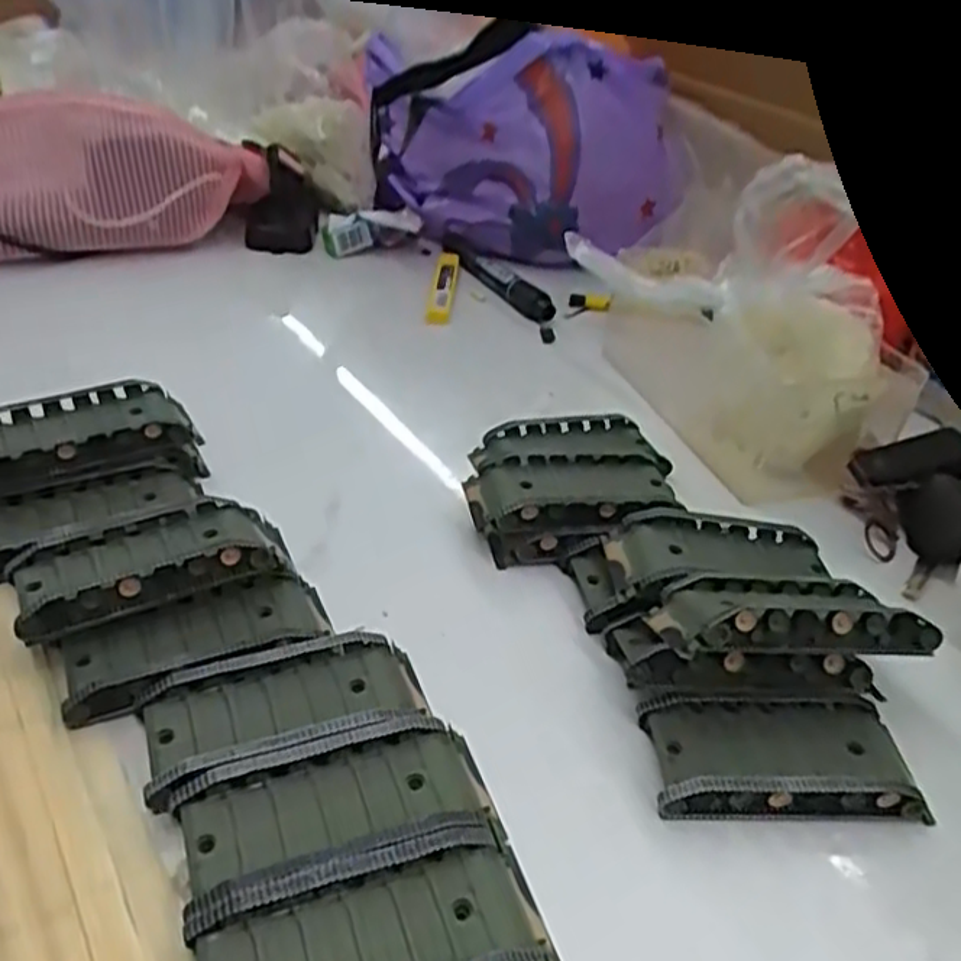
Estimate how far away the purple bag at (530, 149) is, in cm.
66.4
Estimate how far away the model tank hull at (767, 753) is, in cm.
30.7
